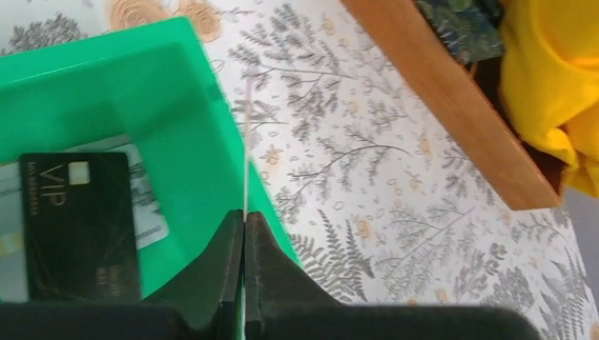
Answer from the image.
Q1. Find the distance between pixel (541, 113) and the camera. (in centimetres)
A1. about 39.8 centimetres

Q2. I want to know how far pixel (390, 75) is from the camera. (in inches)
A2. about 16.0 inches

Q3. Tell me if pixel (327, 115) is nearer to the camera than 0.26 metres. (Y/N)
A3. N

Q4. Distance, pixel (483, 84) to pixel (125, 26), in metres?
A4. about 0.329 metres

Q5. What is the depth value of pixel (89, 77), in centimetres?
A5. about 16.6 centimetres

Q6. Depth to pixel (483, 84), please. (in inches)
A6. about 17.2 inches

